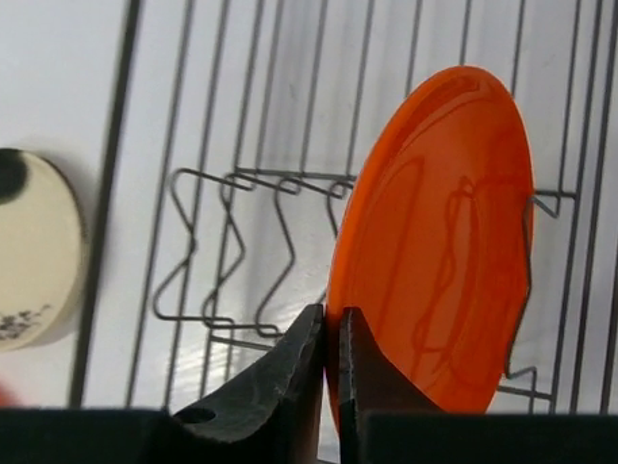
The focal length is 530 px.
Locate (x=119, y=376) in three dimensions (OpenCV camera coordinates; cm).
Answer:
(-13.4, 10.3, 38.6)

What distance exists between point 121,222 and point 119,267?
33mm

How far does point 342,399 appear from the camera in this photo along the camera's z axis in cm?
8.5

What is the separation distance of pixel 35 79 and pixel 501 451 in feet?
1.62

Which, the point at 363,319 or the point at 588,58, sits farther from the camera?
the point at 588,58

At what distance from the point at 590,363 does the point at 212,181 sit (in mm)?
266

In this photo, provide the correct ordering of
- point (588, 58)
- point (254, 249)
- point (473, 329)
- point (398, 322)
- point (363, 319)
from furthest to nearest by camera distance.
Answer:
1. point (254, 249)
2. point (588, 58)
3. point (473, 329)
4. point (398, 322)
5. point (363, 319)

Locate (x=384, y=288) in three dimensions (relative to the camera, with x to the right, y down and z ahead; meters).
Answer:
(0.027, 0.020, 0.184)

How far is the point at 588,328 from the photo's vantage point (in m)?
0.28

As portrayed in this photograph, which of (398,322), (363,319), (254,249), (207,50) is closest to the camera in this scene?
(363,319)

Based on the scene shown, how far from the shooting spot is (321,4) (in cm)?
36.5

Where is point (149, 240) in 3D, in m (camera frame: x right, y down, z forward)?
(-0.114, 0.006, 0.390)

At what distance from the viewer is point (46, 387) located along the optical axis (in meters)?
0.41

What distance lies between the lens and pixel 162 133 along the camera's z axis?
1.304ft

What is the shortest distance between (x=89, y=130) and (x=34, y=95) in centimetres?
6.6

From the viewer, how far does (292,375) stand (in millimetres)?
93

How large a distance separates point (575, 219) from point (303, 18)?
222mm

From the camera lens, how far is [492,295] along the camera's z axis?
0.740 ft

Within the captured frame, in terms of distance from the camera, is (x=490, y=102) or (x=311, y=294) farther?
(x=311, y=294)

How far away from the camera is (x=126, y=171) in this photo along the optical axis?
40.5 cm

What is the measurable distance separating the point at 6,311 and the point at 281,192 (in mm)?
245

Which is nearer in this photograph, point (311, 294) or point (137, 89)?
point (311, 294)

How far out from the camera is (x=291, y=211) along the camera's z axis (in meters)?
0.35
